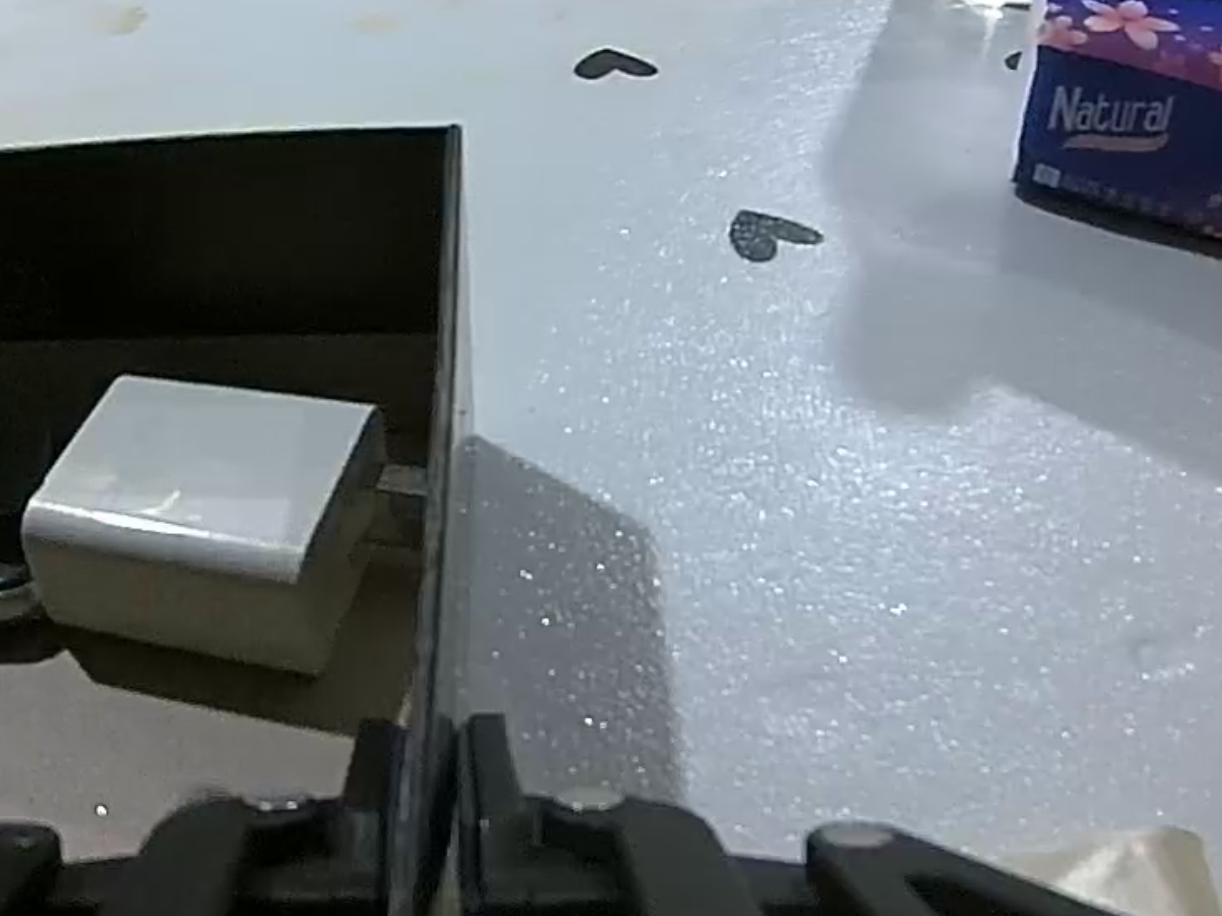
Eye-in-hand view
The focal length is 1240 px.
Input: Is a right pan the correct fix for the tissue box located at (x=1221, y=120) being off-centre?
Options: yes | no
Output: yes
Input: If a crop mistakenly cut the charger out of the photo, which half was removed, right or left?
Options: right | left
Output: left
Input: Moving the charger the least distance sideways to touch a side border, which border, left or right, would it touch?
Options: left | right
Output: left
